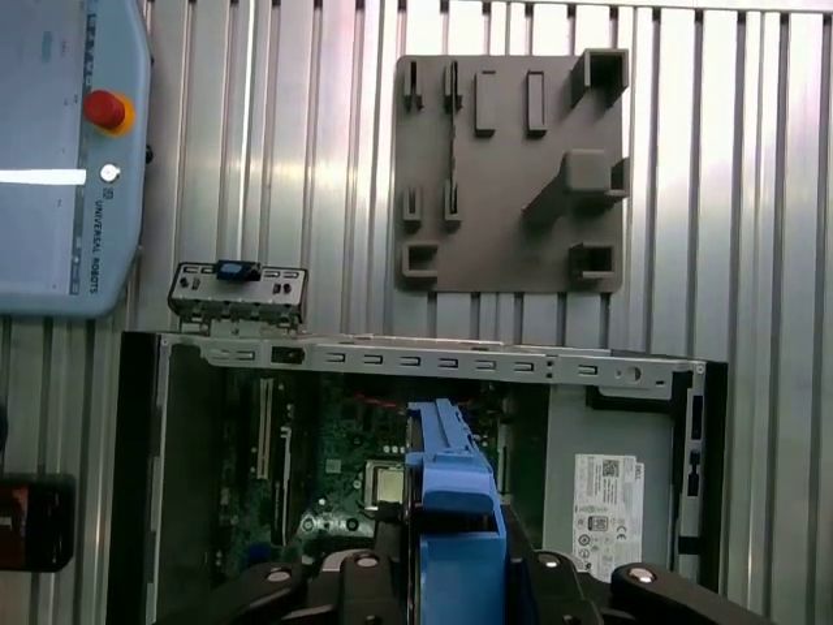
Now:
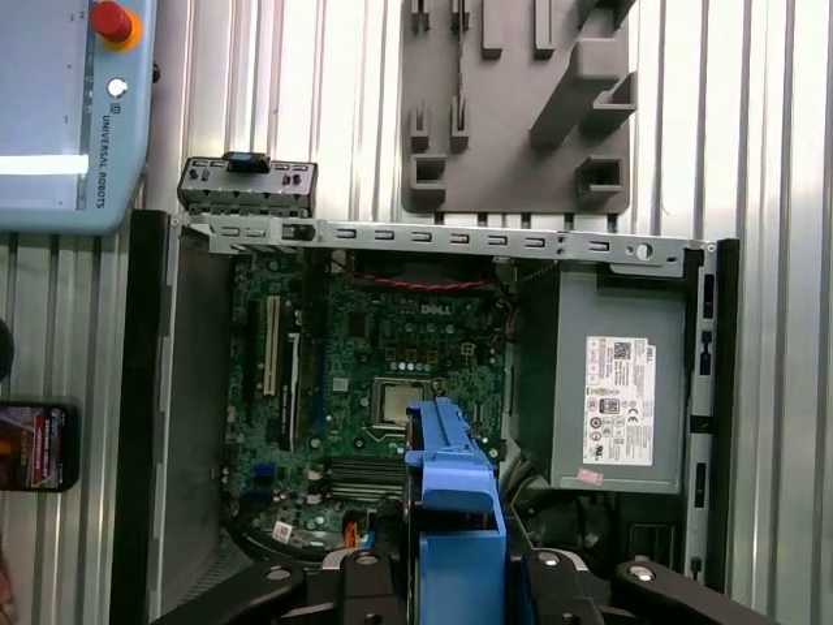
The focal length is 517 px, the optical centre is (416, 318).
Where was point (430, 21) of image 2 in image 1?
[422, 100]
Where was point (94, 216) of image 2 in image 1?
[87, 301]
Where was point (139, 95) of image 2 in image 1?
[132, 180]
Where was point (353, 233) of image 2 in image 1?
[342, 357]
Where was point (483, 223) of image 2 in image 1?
[476, 301]
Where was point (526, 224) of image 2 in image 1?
[519, 304]
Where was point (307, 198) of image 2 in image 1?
[298, 307]
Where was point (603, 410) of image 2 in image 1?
[591, 528]
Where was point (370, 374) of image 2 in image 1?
[363, 456]
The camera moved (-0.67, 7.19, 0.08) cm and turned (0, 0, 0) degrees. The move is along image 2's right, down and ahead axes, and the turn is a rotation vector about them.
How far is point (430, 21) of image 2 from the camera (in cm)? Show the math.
Same point in image 1: (422, 100)
Lens distortion: small
Corrected for the turn = (422, 100) rotated by (0, 0, 0) degrees = (422, 100)
Shift in y = 100 - 21 = 79 px
Pixels from centre = 100 - 318 = -218 px
Depth = (focal length * move down - pixels from centre * move ahead) / shift = (517 * 7.19 - (-218) * 0.08) / 79 = (3717.23 - (-17.44)) / 79 = 3734.67 / 79 = 47.3 cm
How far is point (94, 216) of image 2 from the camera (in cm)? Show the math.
Same point in image 1: (87, 301)
Lens distortion: small
Corrected for the turn = (87, 301) rotated by (0, 0, 0) degrees = (87, 301)
Shift in y = 301 - 216 = 85 px
Pixels from centre = 301 - 318 = -17 px
Depth = (focal length * move down - pixels from centre * move ahead) / shift = (517 * 7.19 - (-17) * 0.08) / 85 = (3717.23 - (-1.36)) / 85 = 3718.59 / 85 = 43.7 cm
